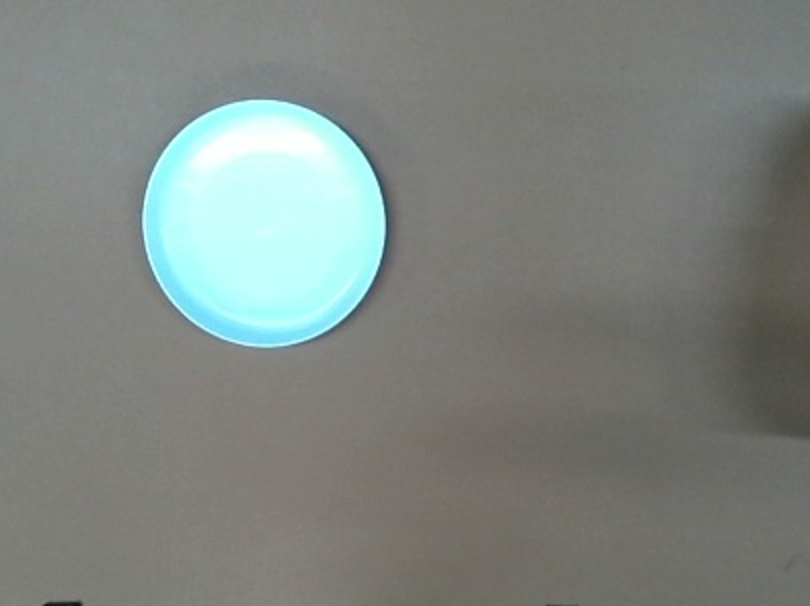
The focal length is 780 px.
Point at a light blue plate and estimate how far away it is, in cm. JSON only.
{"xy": [265, 219], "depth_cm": 59.8}
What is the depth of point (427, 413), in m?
0.63
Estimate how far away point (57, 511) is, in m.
0.67
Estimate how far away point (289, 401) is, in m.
0.63
